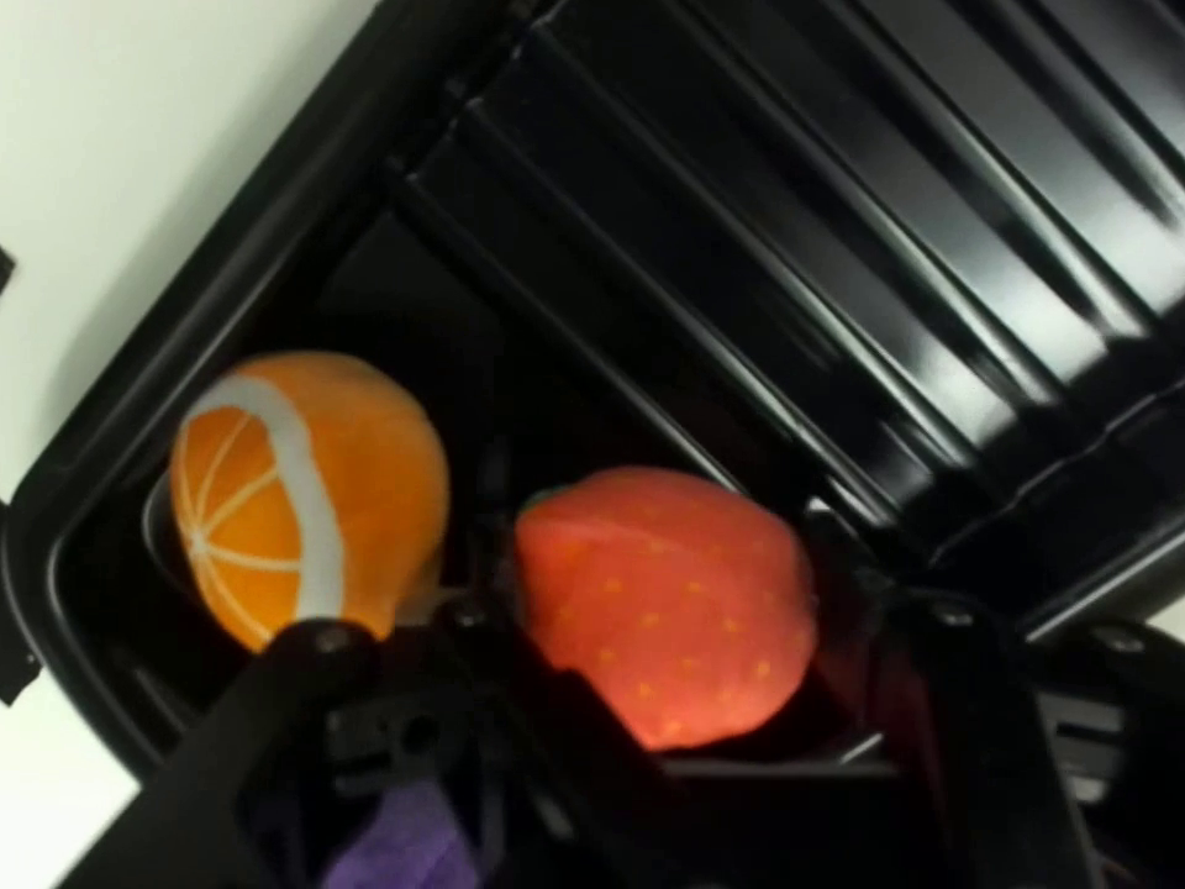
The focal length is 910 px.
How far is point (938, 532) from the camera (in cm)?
17.1
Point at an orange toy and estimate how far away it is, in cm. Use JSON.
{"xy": [306, 454], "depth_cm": 14.0}
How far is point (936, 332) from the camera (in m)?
0.16
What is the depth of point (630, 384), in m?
0.17
